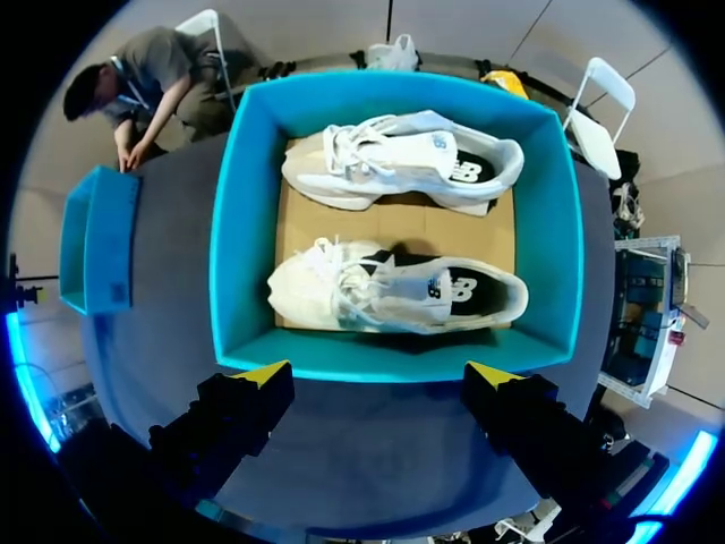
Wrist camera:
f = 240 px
From the camera's point of view, is the open turquoise cardboard shoebox at pixel 229,227 or the spot at pixel 296,230 farther away?
(a) the spot at pixel 296,230
(b) the open turquoise cardboard shoebox at pixel 229,227
Answer:
a
What is the distance between the camera and the spot at pixel 582,273?
(a) 39.1 cm
(b) 18.9 cm
(c) 9.1 cm
(d) 4.4 cm
Answer:
b
Give an estimate of the distance between the spot at pixel 531,217 and the open turquoise cardboard shoebox at pixel 229,227.
(a) 36.8 cm
(b) 20.4 cm
(c) 119.9 cm
(d) 66.4 cm
Answer:
a
